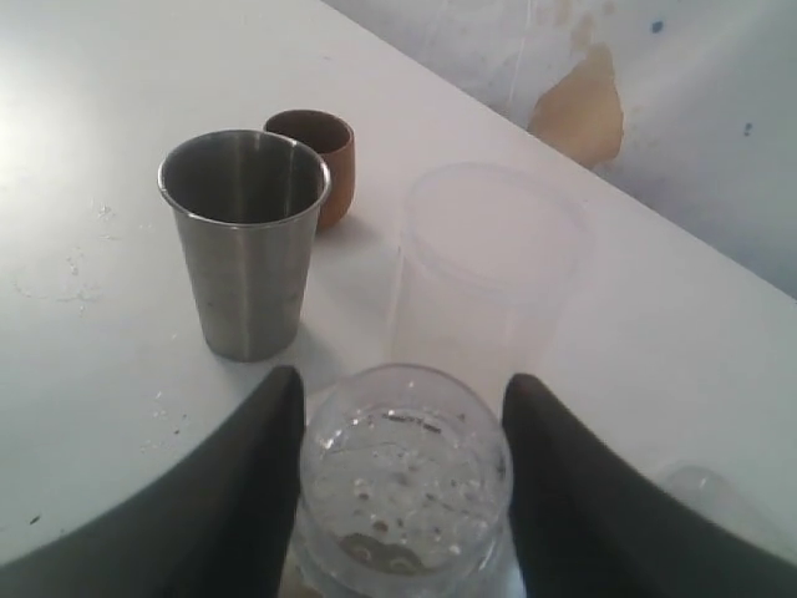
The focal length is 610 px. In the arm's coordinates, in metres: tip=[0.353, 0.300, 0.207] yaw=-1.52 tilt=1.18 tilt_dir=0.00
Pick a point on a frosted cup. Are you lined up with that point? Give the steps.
Frosted cup: pixel (493, 246)
Spot straight below the gripper: below the image
Error right in the image ≈ 0.099 m
Error up in the image ≈ 0.289 m
Image right, in the arm's axes = (cos(yaw), sin(yaw)) = (cos(-1.52), sin(-1.52)) = (0.051, -0.999)
Image up, in the arm's axes = (-sin(yaw), cos(yaw)) = (0.999, 0.051)
Move = error right × image right + error up × image up = 0.099 × (0.051, -0.999) + 0.289 × (0.999, 0.051) = (0.294, -0.084) m
Goal = tip + move = (0.353, 0.300) + (0.294, -0.084) = (0.647, 0.216) m
Distance to move = √(0.294² + (-0.084)²) = 0.306 m
Lined up (within 0.02 m)? 0.306 ≥ 0.02, so no
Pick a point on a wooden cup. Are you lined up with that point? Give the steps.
Wooden cup: pixel (328, 133)
Spot straight below the gripper: below the image
Error right in the image ≈ -0.033 m
Error up in the image ≈ 0.340 m
Image right, in the arm's axes = (cos(yaw), sin(yaw)) = (cos(-1.52), sin(-1.52)) = (0.051, -0.999)
Image up, in the arm's axes = (-sin(yaw), cos(yaw)) = (0.999, 0.051)
Move = error right × image right + error up × image up = -0.033 × (0.051, -0.999) + 0.340 × (0.999, 0.051) = (0.338, 0.050) m
Goal = tip + move = (0.353, 0.300) + (0.338, 0.050) = (0.691, 0.350) m
Distance to move = √(0.338² + 0.050²) = 0.342 m
Lined up (within 0.02 m)? 0.342 ≥ 0.02, so no
